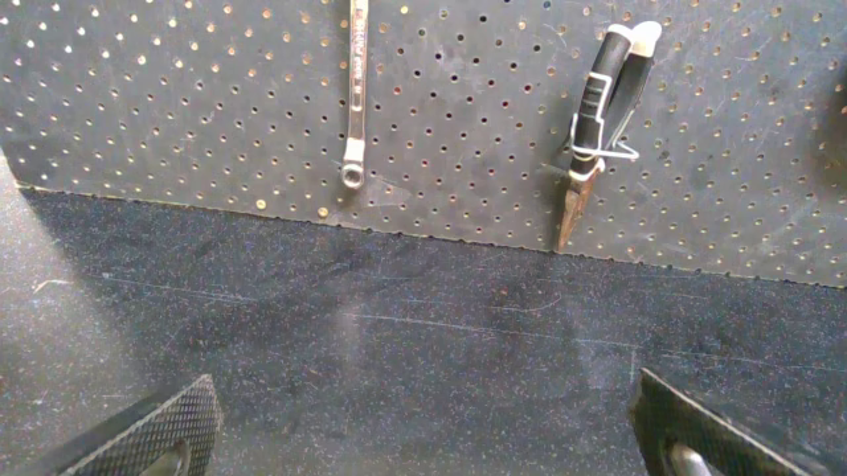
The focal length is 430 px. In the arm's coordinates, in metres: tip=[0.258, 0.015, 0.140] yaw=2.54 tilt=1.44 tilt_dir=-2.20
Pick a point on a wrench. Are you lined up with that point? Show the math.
Wrench: pixel (354, 91)
Spot straight below the gripper: below the image
Gap right in the image ≈ -0.056 m
Gap up in the image ≈ 0.238 m
Image right, in the arm's axes = (cos(yaw), sin(yaw)) = (cos(2.54), sin(2.54)) = (-0.824, 0.566)
Image up, in the arm's axes = (-sin(yaw), cos(yaw)) = (-0.566, -0.824)
Move = gap right × image right + gap up × image up = -0.056 × (-0.824, 0.566) + 0.238 × (-0.566, -0.824) = (-0.089, -0.228) m
New position = tip + move = (0.258, 0.015) + (-0.089, -0.228) = (0.169, -0.213) m
Length of the move = √((-0.089)² + (-0.228)²) = 0.245 m
Lined up (within 0.02 m)? 0.245 ≥ 0.02, so no
